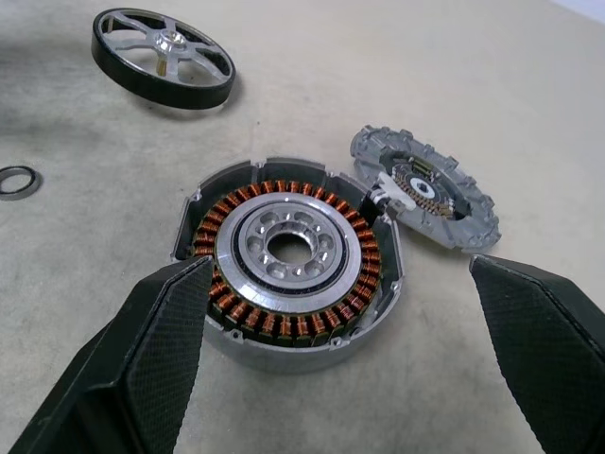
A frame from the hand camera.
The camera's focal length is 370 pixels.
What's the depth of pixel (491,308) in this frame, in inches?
The depth is 3.5 in.
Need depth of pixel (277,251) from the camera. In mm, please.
Looks like 164 mm.
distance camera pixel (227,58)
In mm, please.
246 mm or so.
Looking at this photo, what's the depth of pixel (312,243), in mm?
Estimated at 161 mm.
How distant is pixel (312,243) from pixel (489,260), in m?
approx 0.080 m
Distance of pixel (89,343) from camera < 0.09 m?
Yes.
